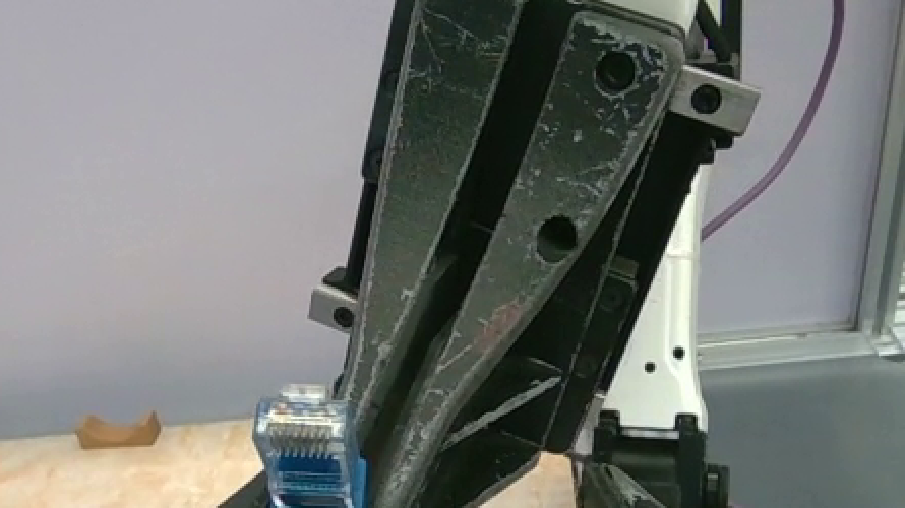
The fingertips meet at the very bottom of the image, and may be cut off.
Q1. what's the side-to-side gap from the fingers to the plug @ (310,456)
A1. 17 mm left.

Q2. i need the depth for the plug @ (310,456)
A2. ~119 mm.

